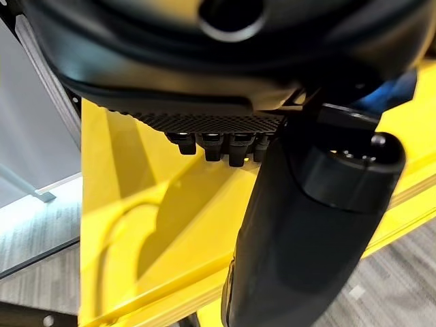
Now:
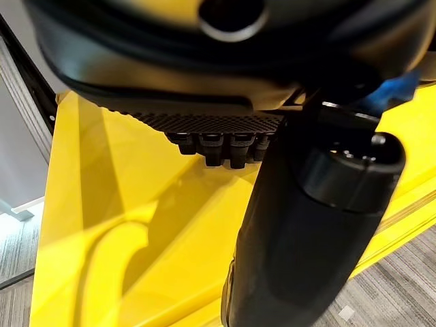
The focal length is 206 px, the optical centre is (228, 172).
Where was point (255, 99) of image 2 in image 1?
on the gripper
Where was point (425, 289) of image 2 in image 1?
out of view
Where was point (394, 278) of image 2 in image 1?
[406, 261]
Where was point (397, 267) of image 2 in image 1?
[410, 249]
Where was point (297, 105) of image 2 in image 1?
on the gripper
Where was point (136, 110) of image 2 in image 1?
on the gripper
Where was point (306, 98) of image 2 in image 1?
on the gripper
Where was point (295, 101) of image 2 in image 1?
on the gripper
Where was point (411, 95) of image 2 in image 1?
on the gripper
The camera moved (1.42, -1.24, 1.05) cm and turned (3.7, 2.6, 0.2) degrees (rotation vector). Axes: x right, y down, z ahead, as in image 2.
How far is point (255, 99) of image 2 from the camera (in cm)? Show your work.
Match in image 1: it moves with the camera, so can't triangulate
Depth ≈ 6.1 cm
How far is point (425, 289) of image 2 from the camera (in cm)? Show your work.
Match in image 1: out of view, so can't triangulate
Depth ≈ 60.3 cm
